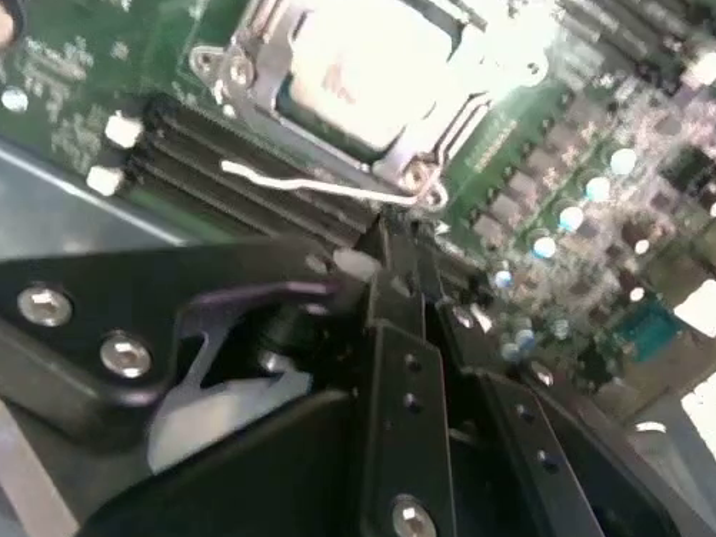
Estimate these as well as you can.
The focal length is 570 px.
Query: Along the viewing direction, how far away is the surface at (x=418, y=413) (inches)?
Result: I'd say 3 in.
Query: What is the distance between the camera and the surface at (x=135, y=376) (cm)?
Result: Roughly 7 cm from the viewpoint.
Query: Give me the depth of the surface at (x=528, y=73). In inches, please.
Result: The camera is 7 in from the surface at (x=528, y=73).
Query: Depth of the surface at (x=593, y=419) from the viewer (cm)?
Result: Close to 11 cm.
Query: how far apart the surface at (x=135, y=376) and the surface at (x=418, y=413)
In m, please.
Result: I'd say 0.04 m.
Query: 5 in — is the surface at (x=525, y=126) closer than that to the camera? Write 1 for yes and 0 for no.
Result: 0
